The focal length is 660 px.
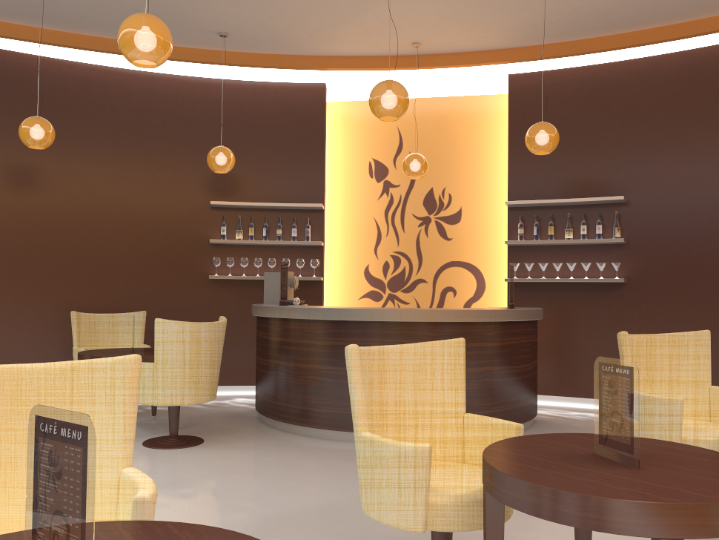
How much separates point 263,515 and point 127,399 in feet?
5.98

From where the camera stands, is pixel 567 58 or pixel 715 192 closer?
pixel 715 192

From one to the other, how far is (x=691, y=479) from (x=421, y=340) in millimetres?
3428

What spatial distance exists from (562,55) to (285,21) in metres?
3.02

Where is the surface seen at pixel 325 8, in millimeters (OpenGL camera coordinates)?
(-330, 2554, -6438)

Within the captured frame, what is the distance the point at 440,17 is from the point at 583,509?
5785mm

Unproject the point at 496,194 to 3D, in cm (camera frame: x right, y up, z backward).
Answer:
(176, 96, -839)

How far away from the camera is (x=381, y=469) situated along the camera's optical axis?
246cm

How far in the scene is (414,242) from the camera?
338 inches

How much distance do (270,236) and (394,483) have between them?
5.83 m

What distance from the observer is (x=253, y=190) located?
7996mm

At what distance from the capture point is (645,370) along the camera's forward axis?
13.4 feet

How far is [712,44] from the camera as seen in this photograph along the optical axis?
22.6 feet

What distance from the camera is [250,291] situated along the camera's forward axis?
7.95 meters

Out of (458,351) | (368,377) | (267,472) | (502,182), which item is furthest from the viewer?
(502,182)

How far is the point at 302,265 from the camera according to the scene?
7838 mm

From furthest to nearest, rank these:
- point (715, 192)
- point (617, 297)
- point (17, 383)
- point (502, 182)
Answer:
point (502, 182) > point (617, 297) > point (715, 192) > point (17, 383)

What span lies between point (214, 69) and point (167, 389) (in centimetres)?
438

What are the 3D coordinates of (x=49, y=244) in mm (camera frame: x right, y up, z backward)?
(-3419, 281, -7270)

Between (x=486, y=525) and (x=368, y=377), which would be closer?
(x=486, y=525)

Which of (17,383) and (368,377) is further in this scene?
(368,377)

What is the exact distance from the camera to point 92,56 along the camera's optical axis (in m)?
7.48

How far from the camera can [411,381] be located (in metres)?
3.02
